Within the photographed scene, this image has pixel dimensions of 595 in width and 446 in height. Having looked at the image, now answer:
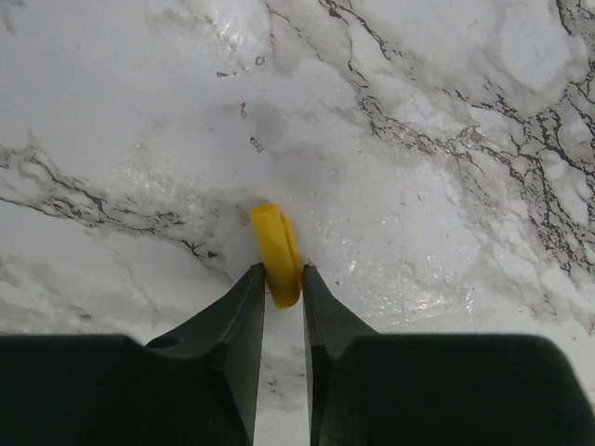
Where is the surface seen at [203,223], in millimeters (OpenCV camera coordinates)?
(-38, -2, 142)

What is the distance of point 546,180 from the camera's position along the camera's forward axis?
0.487 feet

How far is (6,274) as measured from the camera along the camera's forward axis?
142mm

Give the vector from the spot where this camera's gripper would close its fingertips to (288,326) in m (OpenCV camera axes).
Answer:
(0.001, 0.025, 0.013)

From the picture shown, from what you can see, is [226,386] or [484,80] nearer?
[226,386]

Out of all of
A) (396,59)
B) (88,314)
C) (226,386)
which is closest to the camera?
(226,386)

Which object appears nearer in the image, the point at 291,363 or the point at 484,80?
the point at 484,80

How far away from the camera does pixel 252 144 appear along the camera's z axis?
0.13 meters

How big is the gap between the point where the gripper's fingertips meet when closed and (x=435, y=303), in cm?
7.2

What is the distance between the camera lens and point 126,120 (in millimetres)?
126

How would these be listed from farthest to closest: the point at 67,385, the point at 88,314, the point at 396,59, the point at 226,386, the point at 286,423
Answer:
1. the point at 286,423
2. the point at 88,314
3. the point at 396,59
4. the point at 226,386
5. the point at 67,385

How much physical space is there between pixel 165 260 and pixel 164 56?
0.248ft

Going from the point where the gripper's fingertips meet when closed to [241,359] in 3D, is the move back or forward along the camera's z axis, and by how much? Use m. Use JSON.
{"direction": "back", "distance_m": 0.064}

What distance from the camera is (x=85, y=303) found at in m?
0.15

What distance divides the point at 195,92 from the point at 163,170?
0.03 metres

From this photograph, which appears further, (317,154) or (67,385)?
(317,154)

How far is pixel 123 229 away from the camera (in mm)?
140

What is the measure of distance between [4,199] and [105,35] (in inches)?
2.78

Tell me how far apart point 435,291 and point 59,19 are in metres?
0.17

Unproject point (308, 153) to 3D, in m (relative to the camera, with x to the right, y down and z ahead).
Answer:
(0.003, -0.028, 0.136)

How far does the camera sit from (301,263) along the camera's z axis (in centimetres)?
15.2

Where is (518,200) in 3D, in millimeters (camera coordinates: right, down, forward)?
(91, -11, 150)

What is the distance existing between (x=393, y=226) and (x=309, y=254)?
1.44 inches

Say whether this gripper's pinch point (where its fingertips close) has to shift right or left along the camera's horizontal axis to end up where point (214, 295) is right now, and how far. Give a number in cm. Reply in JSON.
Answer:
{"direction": "left", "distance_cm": 3.0}

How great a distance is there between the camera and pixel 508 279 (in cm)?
16.4

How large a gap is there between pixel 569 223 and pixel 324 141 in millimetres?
114

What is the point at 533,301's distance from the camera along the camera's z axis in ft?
0.56
